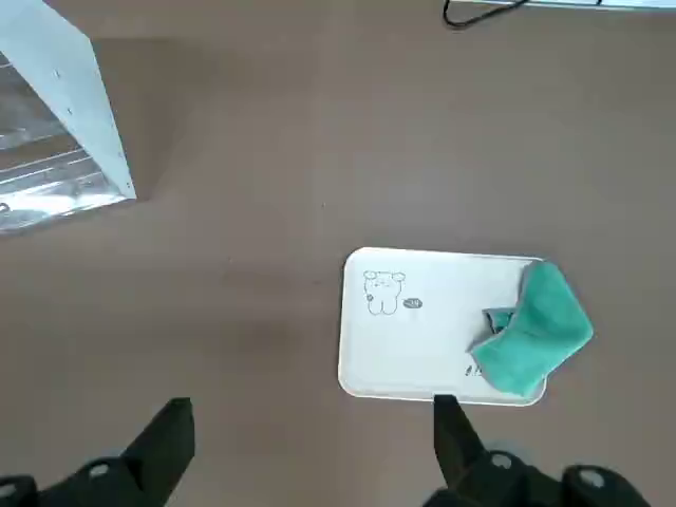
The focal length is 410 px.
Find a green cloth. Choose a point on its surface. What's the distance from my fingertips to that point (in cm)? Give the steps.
Where the fingertips would meet: pixel (317, 398), depth: about 15.6 cm
Green cloth: pixel (536, 331), depth: about 56.9 cm
Ahead = object depth - fingertip depth = 56.9 - 15.6 = 41.3 cm
Right of the fingertips: about 28.4 cm
Down from the fingertips: about 5.2 cm
Straight-line distance = sqrt(ahead^2 + right^2 + down^2) = sqrt(41.3^2 + 28.4^2 + 5.2^2) = 50.4 cm
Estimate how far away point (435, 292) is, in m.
0.60
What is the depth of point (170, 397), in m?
0.61
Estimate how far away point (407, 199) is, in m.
0.59
